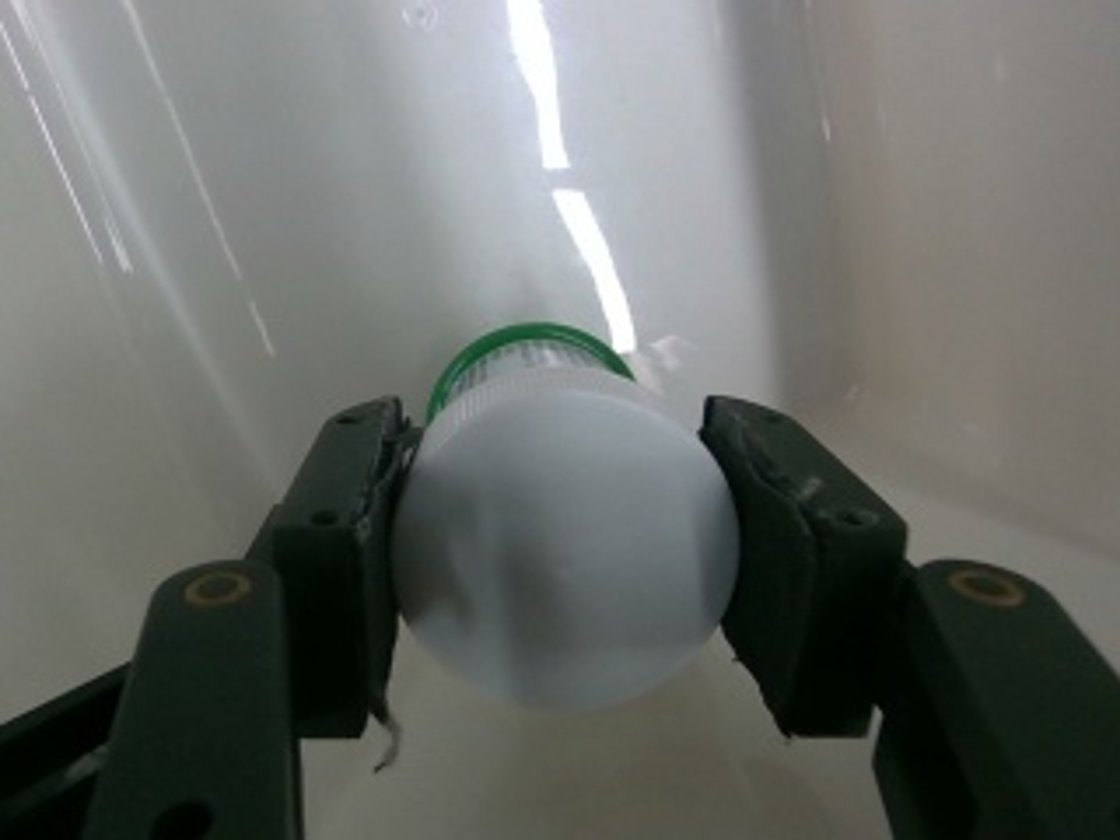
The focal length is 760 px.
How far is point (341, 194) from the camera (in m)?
0.152
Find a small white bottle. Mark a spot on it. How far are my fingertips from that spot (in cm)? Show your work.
Where the fingertips would meet: at (552, 463), depth ≈ 11.2 cm
Small white bottle: at (558, 565), depth ≈ 8.6 cm
Forward = object depth − fingertip depth = 8.6 − 11.2 = -2.6 cm
Right of the fingertips ≈ -0.1 cm
Down from the fingertips ≈ 1.0 cm
Distance = √(forward² + right² + down²) = √((-2.6)² + (-0.1)² + 1.0²) = 2.8 cm
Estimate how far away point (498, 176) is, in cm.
15.5
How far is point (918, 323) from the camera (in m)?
0.163
